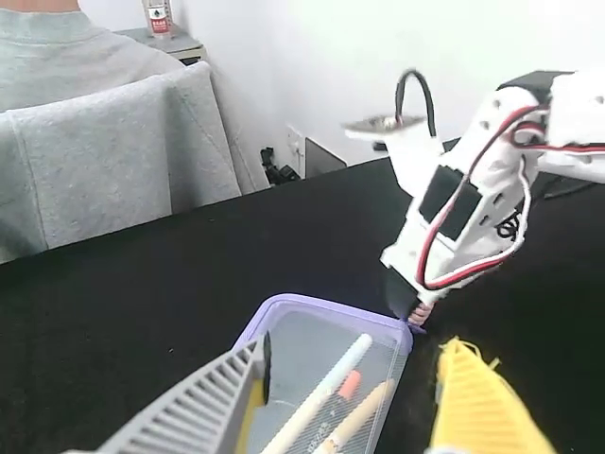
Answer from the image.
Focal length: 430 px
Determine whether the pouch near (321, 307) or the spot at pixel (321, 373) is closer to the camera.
spot at pixel (321, 373)
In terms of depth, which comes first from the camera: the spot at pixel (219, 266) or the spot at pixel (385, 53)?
spot at pixel (219, 266)
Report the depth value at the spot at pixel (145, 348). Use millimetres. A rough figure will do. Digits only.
356
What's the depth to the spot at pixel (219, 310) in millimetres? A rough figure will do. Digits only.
383
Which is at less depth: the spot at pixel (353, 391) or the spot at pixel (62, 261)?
spot at pixel (353, 391)
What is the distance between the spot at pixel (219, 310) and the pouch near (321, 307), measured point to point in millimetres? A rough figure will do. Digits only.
91
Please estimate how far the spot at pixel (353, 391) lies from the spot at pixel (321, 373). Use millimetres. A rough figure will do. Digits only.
26
